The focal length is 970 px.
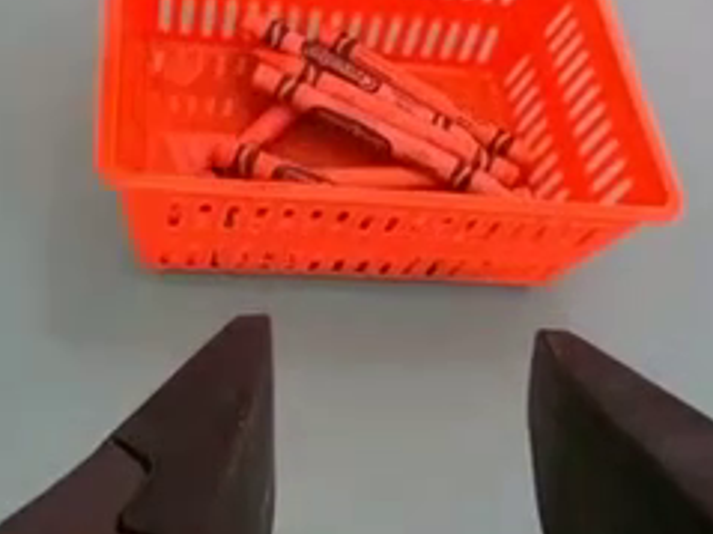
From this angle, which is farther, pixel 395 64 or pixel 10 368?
pixel 395 64

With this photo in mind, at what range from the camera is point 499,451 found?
0.265 metres

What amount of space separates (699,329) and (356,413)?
0.383ft

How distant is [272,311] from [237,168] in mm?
45

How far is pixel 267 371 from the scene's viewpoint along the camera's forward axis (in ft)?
0.308

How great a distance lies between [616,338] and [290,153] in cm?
11.3

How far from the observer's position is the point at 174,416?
0.082 meters

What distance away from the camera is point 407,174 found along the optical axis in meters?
0.294

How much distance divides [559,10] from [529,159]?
49 mm

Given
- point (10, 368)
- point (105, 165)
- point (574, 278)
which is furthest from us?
point (574, 278)

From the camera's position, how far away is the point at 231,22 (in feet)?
1.018

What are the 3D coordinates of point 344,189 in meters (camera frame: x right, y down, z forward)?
(-0.003, -0.019, 0.235)

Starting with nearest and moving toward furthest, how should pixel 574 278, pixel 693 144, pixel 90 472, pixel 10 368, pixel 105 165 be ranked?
pixel 90 472, pixel 105 165, pixel 10 368, pixel 574 278, pixel 693 144

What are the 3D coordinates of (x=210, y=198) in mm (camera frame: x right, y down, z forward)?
(-34, -16, 226)

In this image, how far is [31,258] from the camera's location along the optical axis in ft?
0.852

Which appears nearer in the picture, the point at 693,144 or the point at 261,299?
the point at 261,299

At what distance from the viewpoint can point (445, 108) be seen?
31.0 centimetres

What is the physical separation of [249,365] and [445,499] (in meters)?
0.171

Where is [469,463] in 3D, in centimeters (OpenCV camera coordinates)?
(2.9, 5.1, 26.1)

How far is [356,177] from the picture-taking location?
11.36 inches

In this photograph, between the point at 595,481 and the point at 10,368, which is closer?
the point at 595,481

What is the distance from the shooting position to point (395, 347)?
10.81 inches

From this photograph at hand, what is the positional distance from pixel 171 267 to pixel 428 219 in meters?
0.072
